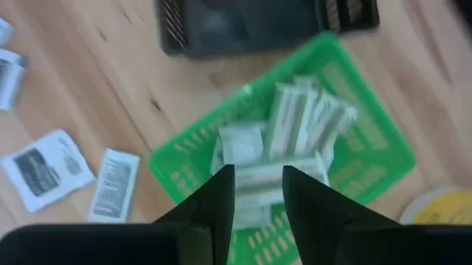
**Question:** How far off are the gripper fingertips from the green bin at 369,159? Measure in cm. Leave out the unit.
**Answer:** 13

